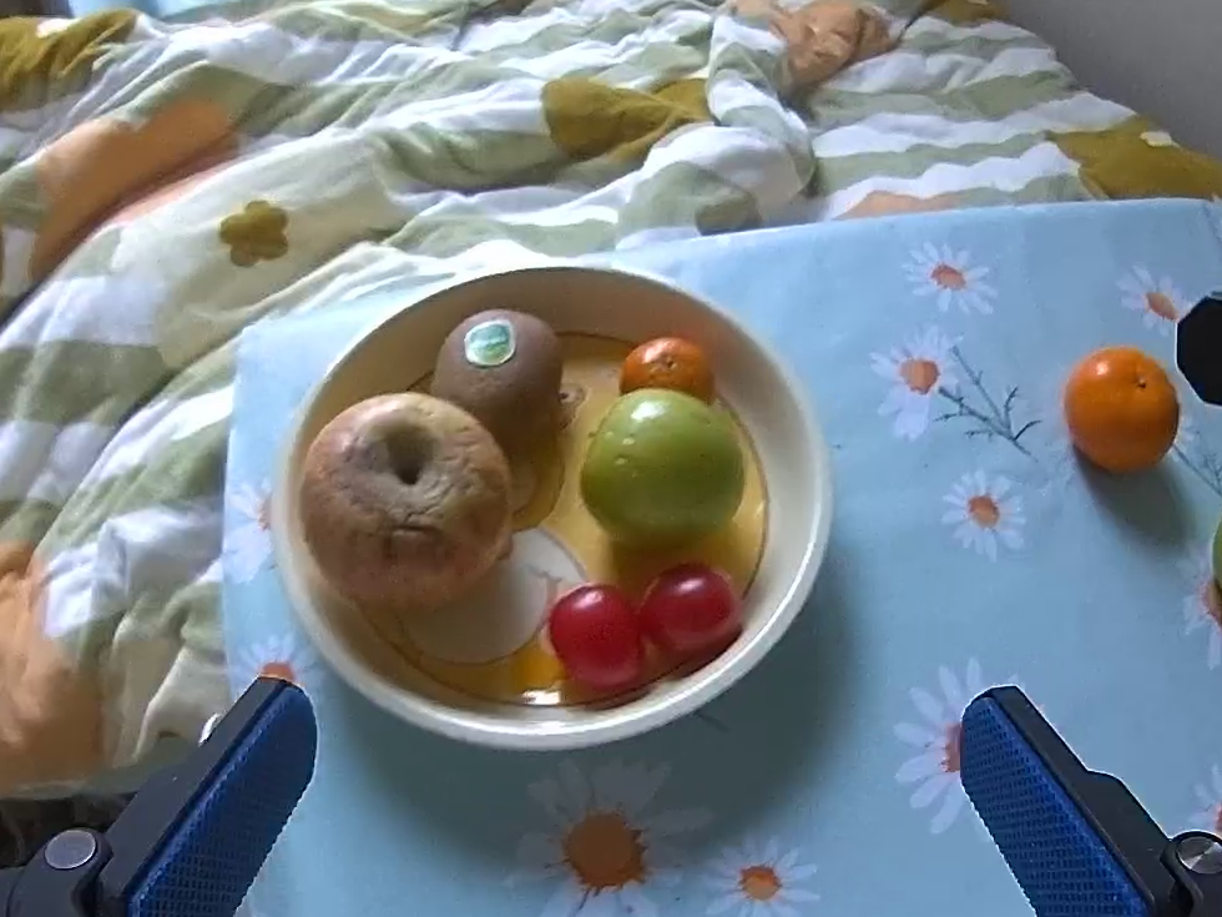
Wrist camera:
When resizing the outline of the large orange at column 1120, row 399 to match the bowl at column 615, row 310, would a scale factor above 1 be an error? No.
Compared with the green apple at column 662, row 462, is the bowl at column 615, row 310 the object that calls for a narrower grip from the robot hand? No.
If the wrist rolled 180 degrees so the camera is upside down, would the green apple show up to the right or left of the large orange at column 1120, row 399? Right.
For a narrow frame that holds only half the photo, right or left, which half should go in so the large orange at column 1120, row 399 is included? Right.
